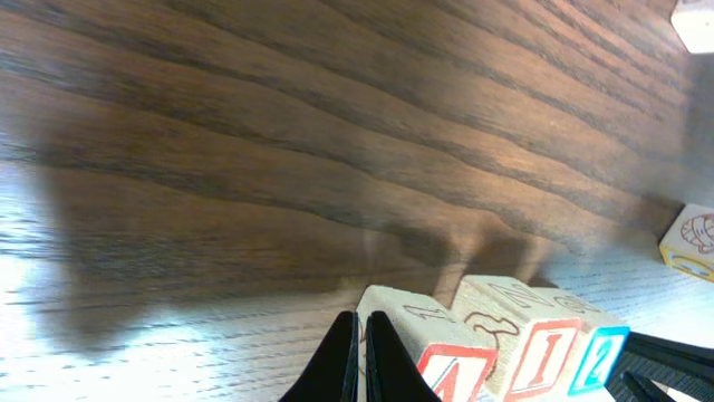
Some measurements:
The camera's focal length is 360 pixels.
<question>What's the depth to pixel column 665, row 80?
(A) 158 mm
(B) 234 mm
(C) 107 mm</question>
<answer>(A) 158 mm</answer>
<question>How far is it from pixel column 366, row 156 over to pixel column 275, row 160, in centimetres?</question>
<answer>2.5 cm.</answer>
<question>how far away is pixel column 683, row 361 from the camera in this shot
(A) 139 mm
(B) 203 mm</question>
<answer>(A) 139 mm</answer>
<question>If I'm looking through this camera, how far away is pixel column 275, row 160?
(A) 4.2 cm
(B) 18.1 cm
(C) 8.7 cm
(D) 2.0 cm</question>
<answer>(C) 8.7 cm</answer>
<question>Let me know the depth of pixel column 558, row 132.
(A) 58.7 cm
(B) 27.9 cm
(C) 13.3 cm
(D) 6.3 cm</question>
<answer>(C) 13.3 cm</answer>
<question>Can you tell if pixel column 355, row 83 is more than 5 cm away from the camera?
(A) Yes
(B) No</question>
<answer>(A) Yes</answer>
